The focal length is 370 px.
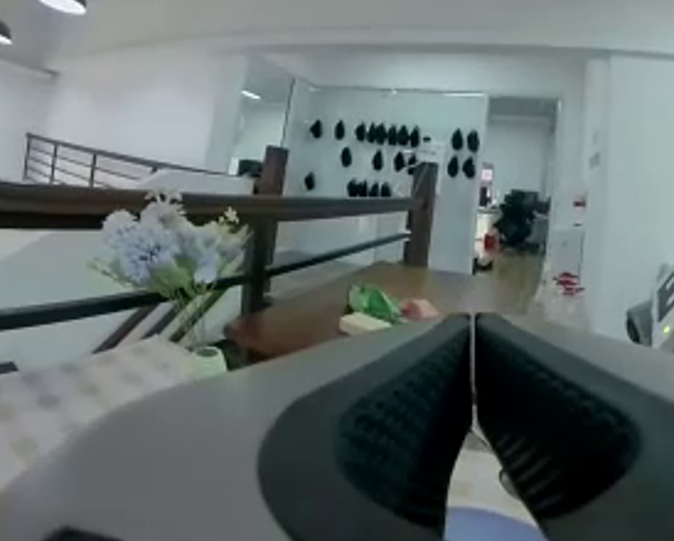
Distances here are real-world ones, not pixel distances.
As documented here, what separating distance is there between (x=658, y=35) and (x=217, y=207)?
2.688 m

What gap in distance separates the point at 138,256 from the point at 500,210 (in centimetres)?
610.7

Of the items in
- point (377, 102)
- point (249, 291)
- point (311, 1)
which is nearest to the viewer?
point (249, 291)

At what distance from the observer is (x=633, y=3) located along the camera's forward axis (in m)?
1.482

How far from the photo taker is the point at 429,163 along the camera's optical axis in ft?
8.154

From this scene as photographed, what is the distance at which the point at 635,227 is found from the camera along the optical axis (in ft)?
6.216

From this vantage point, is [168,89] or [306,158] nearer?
[168,89]

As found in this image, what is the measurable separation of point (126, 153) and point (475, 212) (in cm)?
428.9

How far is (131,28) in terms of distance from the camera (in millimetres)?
4121

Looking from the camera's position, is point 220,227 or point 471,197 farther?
point 471,197

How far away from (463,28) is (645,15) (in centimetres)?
133.6

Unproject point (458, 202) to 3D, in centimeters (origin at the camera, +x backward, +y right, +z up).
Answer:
(-421.6, 140.2, 75.5)

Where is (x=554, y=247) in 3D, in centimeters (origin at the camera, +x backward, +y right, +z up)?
(-318.3, 201.9, 12.0)

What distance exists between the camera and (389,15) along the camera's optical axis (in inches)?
95.11

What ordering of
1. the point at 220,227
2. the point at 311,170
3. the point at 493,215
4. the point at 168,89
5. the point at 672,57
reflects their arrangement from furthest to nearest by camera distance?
the point at 493,215 → the point at 311,170 → the point at 168,89 → the point at 672,57 → the point at 220,227

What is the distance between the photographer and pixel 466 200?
4.172 meters

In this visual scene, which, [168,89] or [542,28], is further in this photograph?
[168,89]

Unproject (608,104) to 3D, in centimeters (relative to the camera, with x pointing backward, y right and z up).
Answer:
(-178.3, 171.3, 98.7)

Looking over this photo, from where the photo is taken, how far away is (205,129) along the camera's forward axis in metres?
3.827

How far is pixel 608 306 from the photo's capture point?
2.103 m

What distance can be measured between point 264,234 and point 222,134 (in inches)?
127.82

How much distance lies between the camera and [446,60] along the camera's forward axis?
335.5 cm

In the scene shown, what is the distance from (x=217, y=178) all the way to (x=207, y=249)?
2665mm
